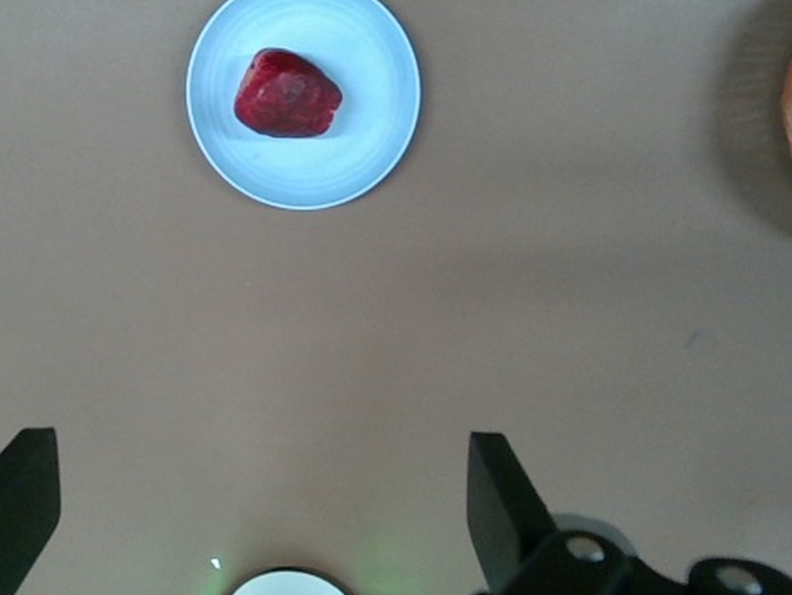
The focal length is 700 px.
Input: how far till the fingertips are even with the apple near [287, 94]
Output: approximately 40cm
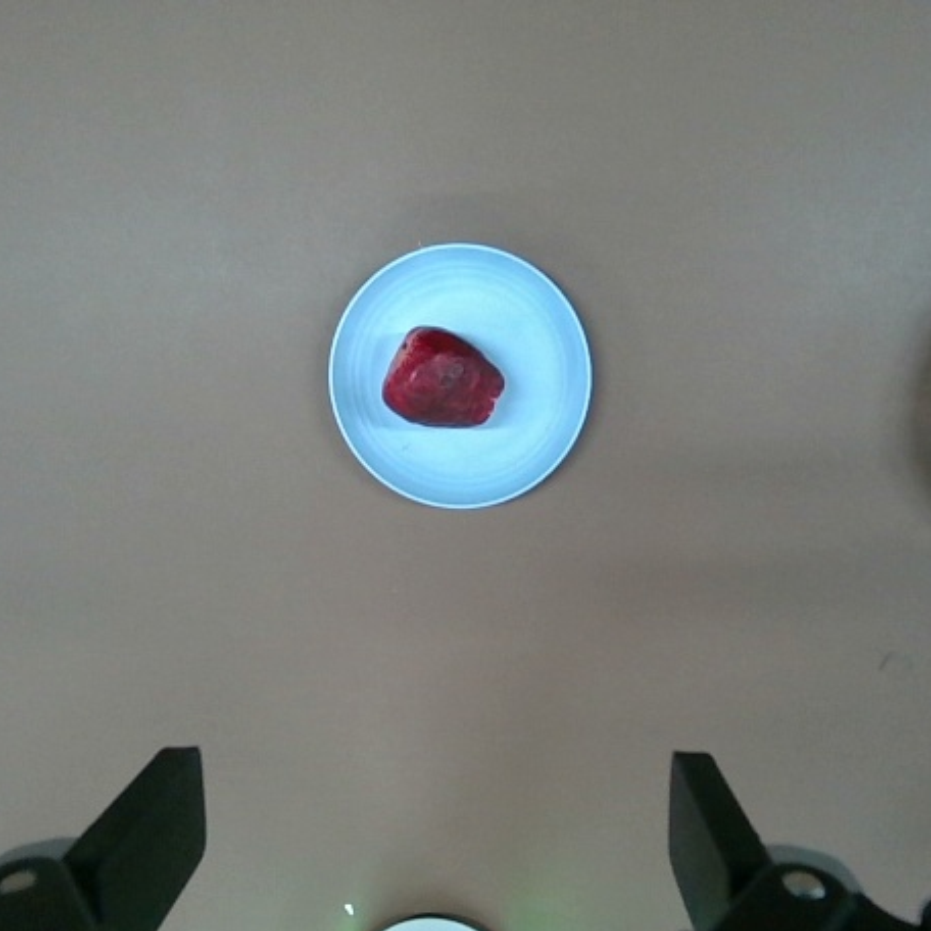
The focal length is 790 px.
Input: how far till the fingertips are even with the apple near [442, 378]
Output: approximately 40cm
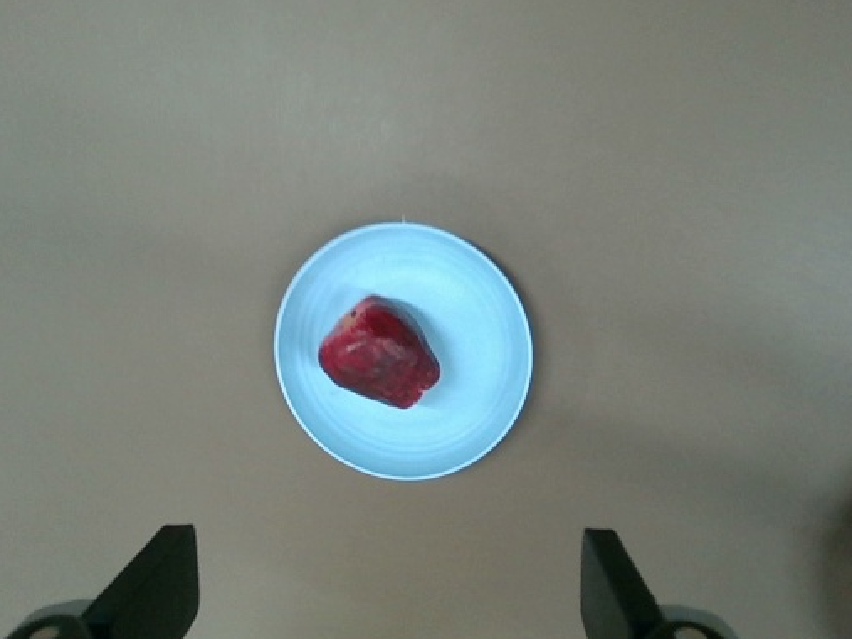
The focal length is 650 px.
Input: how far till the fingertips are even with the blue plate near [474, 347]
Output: approximately 34cm
